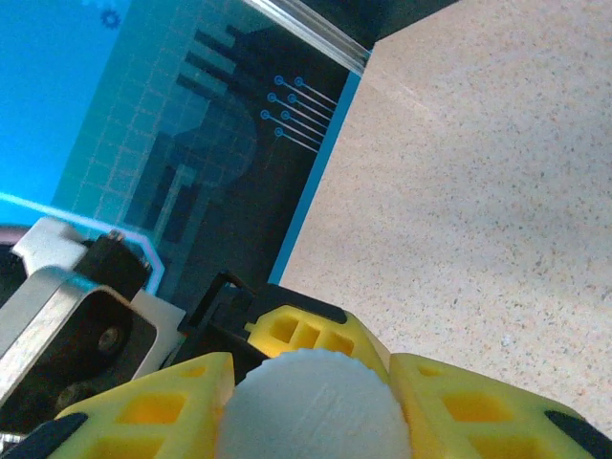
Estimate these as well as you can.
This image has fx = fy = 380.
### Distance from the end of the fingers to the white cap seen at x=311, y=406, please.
Roughly 1.9 centimetres.

